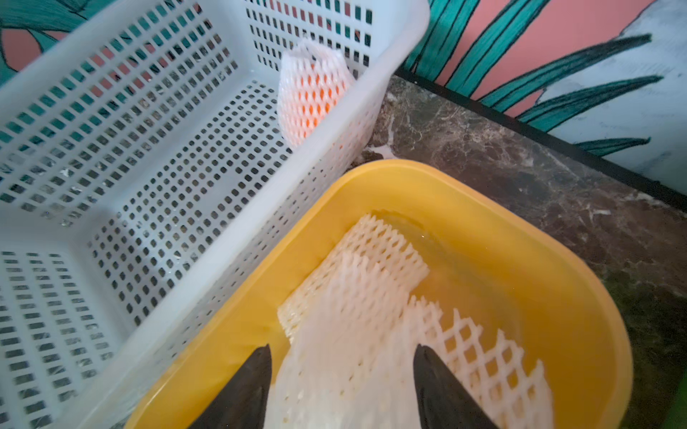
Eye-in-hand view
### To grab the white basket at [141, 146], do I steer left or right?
left

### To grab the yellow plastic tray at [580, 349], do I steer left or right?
right

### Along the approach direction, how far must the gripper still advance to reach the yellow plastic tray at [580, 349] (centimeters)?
1.6

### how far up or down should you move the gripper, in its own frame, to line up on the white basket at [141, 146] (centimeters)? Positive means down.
-3.9

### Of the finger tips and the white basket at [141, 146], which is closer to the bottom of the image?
the finger tips

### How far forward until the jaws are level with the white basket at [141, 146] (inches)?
8.0

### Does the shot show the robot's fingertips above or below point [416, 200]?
below

